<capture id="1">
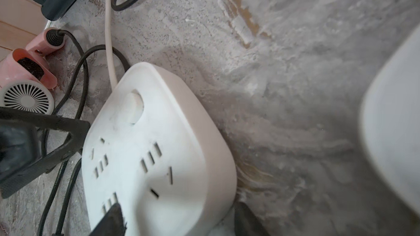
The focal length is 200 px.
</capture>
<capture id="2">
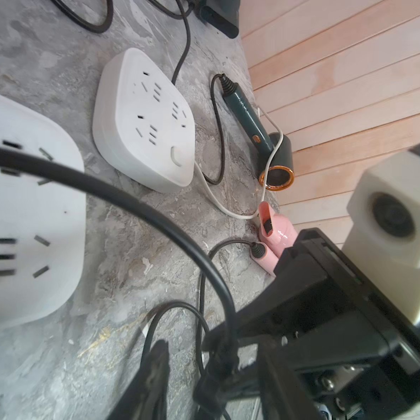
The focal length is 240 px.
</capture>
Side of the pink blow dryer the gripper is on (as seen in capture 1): right
